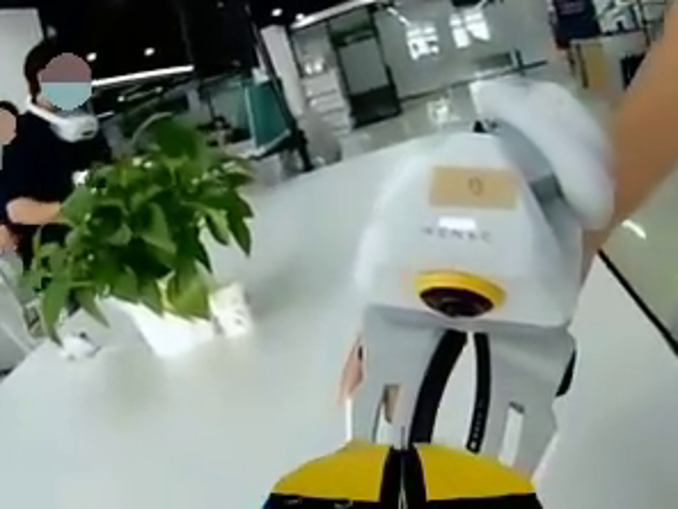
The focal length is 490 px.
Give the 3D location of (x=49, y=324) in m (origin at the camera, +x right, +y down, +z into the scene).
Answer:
(-0.383, 0.095, 0.549)

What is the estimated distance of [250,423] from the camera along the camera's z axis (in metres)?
0.500

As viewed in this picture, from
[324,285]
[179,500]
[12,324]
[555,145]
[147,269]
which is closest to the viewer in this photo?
[555,145]

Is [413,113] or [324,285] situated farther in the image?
[413,113]

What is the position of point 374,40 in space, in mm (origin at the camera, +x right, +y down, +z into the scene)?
(349, -2338, 4909)

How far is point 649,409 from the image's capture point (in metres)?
0.309

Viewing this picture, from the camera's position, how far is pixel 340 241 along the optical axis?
954 millimetres

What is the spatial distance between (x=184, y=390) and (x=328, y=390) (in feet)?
0.737

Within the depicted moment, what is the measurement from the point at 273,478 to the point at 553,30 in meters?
5.750

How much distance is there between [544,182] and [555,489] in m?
0.263

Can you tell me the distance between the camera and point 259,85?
1.792 metres

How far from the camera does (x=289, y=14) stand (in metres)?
4.886

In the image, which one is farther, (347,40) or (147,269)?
(347,40)

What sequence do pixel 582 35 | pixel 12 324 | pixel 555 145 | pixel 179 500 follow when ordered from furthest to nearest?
pixel 582 35
pixel 12 324
pixel 179 500
pixel 555 145

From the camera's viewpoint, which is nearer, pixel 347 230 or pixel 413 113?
pixel 347 230

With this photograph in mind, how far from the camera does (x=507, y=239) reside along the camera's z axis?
12.4 centimetres

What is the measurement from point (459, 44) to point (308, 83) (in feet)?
5.712

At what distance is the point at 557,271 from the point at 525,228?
1.8 cm

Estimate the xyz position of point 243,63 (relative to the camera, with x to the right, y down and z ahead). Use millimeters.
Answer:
(-406, -776, 1851)

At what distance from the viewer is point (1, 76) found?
101.05 inches

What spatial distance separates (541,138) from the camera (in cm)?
13.1

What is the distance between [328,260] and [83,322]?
2.154 feet

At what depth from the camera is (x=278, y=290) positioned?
833 mm
